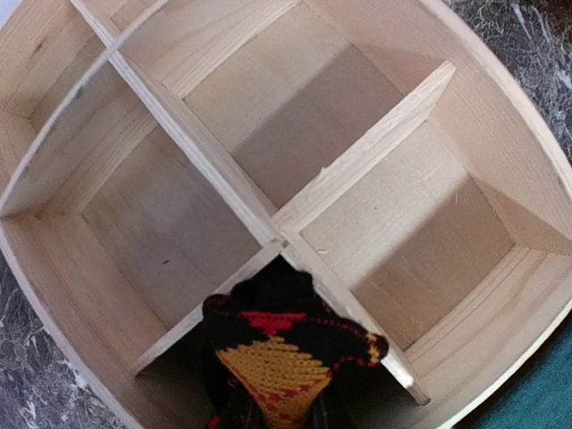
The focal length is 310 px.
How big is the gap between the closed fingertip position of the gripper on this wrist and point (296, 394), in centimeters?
2.8

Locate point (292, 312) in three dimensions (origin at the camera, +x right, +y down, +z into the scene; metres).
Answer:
(0.003, 0.022, 0.068)

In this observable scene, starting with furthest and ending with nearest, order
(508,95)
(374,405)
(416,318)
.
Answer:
(416,318) > (374,405) > (508,95)

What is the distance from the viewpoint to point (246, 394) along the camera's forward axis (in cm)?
7.0

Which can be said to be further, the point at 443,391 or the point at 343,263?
the point at 343,263

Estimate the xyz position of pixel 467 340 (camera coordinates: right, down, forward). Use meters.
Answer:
(0.068, 0.045, 0.090)

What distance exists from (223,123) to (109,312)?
0.293ft

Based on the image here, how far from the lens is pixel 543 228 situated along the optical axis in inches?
3.22

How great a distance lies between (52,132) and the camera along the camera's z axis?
0.260ft

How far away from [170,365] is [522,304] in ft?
0.44

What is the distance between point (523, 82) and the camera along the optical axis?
0.357ft

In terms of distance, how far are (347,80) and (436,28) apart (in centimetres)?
5.1

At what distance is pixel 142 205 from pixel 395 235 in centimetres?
10.8

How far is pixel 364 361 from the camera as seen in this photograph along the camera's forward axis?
67mm

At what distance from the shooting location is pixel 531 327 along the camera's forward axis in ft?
0.23

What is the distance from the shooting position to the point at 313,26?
11.6 cm

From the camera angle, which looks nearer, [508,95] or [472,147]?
[508,95]

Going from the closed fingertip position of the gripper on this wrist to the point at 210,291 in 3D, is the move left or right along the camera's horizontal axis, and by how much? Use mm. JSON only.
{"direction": "left", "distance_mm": 31}

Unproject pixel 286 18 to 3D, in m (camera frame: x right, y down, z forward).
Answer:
(0.003, -0.087, 0.117)

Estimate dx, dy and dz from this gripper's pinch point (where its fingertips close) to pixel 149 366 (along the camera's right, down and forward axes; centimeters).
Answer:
(-5.0, 0.5, 0.8)

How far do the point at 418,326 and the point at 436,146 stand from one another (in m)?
0.08

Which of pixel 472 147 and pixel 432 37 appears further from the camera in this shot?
pixel 472 147

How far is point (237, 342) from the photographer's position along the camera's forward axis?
6.9 cm

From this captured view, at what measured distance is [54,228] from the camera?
0.351ft

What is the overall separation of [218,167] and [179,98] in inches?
2.31

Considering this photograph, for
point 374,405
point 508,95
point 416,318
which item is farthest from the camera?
point 416,318

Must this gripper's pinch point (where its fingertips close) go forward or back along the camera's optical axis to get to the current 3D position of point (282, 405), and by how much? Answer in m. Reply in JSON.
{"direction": "back", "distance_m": 0.025}
